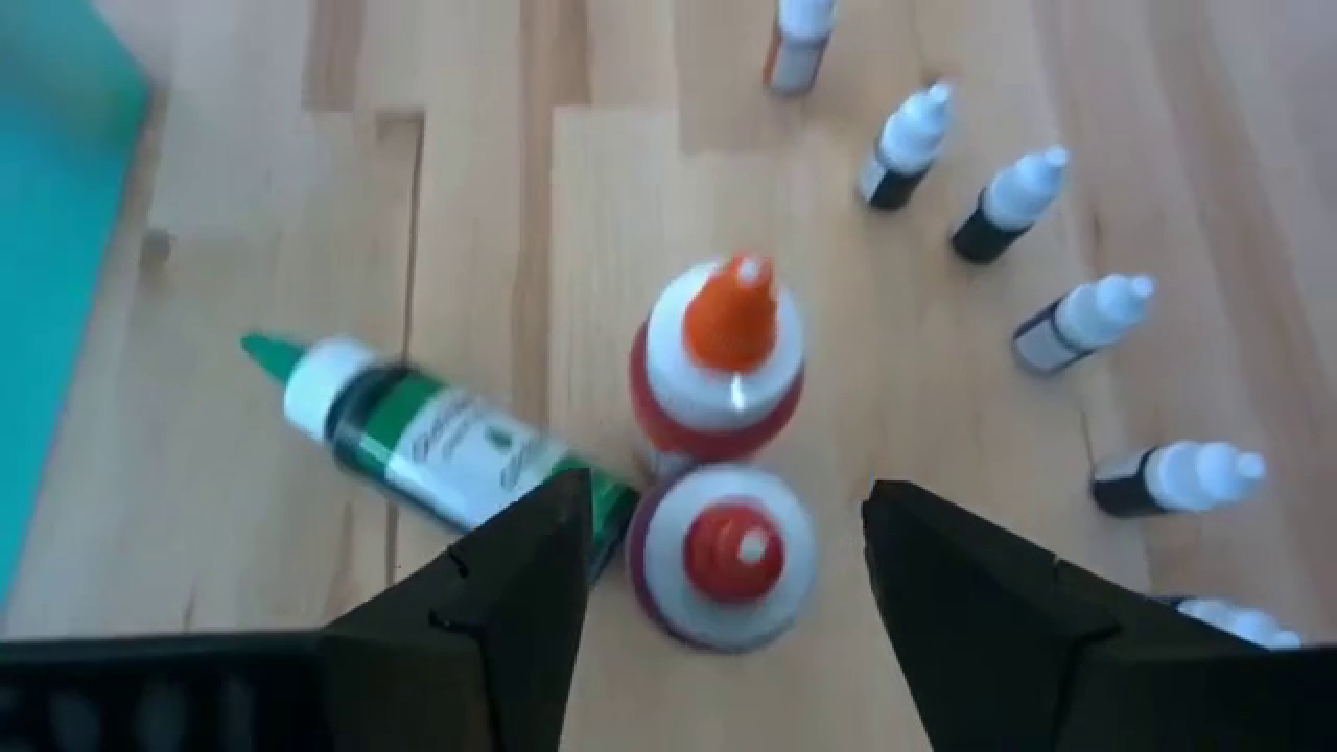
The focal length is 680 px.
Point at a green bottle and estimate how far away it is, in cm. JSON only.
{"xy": [406, 427], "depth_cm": 16.9}
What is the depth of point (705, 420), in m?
0.117
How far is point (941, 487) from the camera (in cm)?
20.3
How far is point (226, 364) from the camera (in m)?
0.206
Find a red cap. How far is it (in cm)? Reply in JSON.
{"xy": [732, 546], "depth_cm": 9.8}
